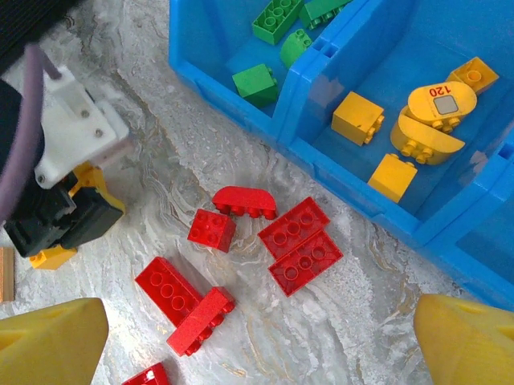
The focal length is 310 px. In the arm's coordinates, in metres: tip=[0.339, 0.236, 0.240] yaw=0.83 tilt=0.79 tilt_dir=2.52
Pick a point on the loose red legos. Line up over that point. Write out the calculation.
Loose red legos: at (301, 241)
Where the gripper would land: (288, 306)
Offset right in the picture ≈ 0.016 m
Offset up in the picture ≈ 0.058 m
Picture right, in the arm's axes = (cos(yaw), sin(yaw)) = (cos(0.83), sin(0.83)) = (0.675, 0.738)
Picture up, in the arm's axes = (-sin(yaw), cos(yaw)) = (-0.738, 0.675)
Move = offset right × picture right + offset up × picture up = 0.016 × (0.675, 0.738) + 0.058 × (-0.738, 0.675) = (-0.032, 0.051) m
Goal = tip + move = (0.339, 0.236) + (-0.032, 0.051) = (0.307, 0.287) m
Distance to move = √((-0.032)² + 0.051²) = 0.060 m
Lined up before the move (within 0.02 m)? 0.060 ≥ 0.02, so no
